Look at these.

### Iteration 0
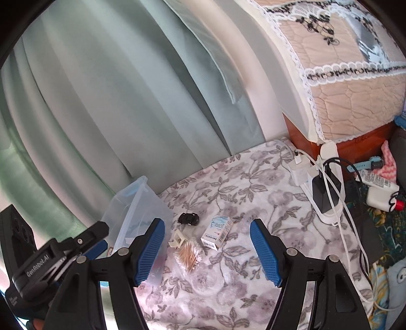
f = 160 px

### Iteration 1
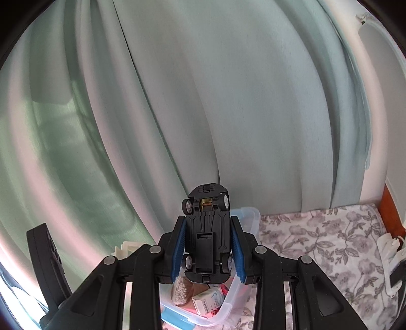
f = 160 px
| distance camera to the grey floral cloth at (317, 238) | 35.7 centimetres |
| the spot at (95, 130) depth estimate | 31.9 centimetres |
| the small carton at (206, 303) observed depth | 24.9 centimetres |
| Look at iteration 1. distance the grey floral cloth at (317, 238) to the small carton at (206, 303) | 36.1 centimetres |
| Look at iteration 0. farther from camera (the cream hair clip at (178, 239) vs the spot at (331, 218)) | The cream hair clip at (178, 239) |
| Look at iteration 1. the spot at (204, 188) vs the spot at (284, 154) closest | The spot at (204, 188) |
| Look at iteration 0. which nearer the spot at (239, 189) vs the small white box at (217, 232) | The small white box at (217, 232) |
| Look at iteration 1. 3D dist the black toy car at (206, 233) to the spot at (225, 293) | 30.2 centimetres |
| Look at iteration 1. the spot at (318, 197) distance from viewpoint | 39.4 centimetres |
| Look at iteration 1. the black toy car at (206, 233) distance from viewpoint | 10.3 centimetres |
